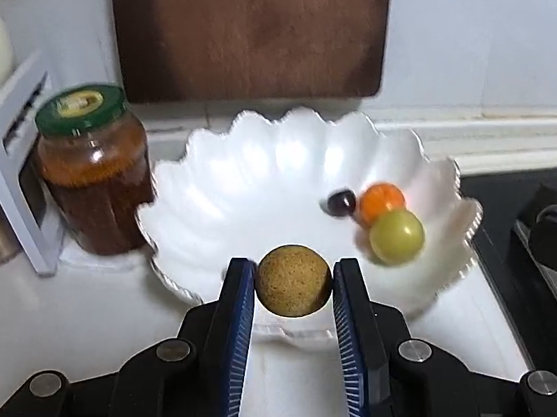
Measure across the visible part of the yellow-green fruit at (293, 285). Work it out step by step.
Actual size ≈ 2.1 cm
Opposite edges: (293, 244), (293, 316)
Size in the image = 316 − 244 = 72 px
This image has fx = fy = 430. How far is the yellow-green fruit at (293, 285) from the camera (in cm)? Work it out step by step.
Distance from the camera = focal length × actual size / size in the image = 430 × 2.1 / 72 = 12.5 cm
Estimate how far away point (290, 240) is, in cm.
39.1
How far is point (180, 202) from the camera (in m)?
0.38
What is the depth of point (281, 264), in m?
0.12
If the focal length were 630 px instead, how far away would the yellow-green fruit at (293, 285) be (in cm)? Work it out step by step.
Distance from the camera = focal length × actual size / size in the image = 630 × 2.1 / 72 = 18.4 cm
